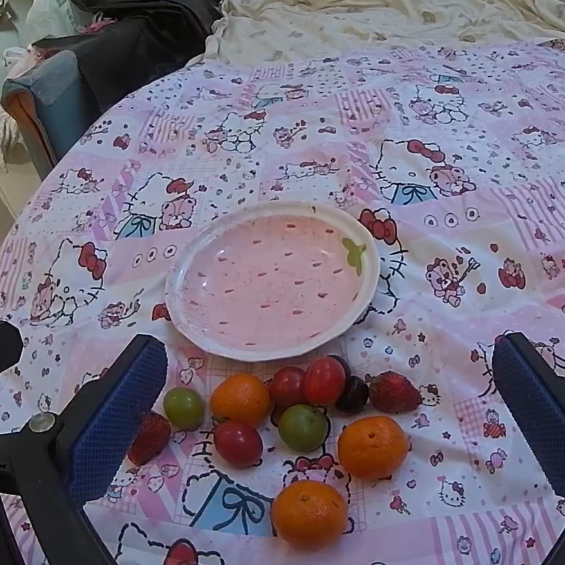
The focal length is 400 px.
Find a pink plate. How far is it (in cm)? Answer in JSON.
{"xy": [276, 277], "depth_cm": 38.2}
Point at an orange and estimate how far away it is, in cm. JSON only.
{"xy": [308, 512], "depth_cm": 17.2}
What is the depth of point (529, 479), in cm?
19.0
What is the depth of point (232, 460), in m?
0.217
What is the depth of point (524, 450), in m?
0.206
